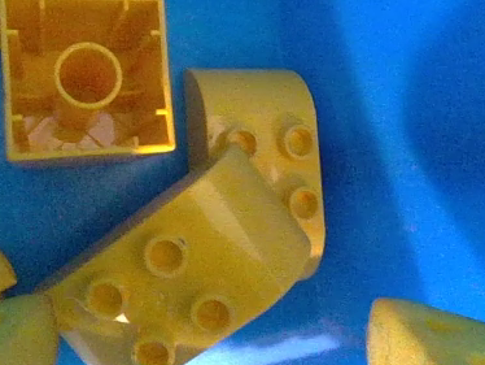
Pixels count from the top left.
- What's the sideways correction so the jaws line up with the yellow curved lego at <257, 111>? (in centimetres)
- Right: 1.2 cm.
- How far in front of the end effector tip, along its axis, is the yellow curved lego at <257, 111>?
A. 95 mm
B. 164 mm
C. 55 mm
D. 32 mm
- C.
